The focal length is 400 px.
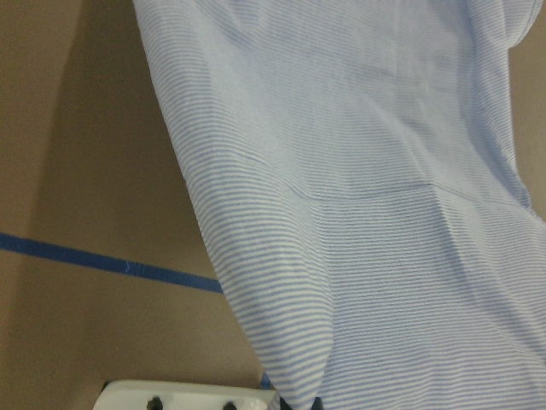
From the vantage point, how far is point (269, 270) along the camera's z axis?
0.150 meters

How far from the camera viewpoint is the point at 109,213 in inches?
10.20

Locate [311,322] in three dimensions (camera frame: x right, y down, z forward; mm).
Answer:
(15, 44, 151)

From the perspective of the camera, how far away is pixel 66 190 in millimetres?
248

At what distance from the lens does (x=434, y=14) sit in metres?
0.305

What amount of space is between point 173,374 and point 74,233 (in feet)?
0.407

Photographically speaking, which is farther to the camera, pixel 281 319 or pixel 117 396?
pixel 117 396

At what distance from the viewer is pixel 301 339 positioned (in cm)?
14.5

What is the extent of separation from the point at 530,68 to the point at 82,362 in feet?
1.625

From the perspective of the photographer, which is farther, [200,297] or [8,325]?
[200,297]

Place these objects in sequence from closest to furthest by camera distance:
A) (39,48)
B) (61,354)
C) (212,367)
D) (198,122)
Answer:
(198,122) < (39,48) < (61,354) < (212,367)

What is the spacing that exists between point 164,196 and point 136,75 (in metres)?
0.080

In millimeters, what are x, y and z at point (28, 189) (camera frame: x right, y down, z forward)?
(-148, -11, 239)

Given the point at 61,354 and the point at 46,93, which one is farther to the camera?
the point at 61,354

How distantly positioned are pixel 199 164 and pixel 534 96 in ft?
1.392

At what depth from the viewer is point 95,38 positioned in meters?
0.244

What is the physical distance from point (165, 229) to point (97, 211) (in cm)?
4.5

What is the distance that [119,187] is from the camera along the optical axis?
26.0 centimetres

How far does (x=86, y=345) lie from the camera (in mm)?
263

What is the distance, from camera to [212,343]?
30.0 centimetres

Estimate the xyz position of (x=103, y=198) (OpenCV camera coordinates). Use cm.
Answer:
(-11.0, -0.6, 25.7)

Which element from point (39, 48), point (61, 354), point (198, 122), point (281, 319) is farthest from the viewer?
point (61, 354)
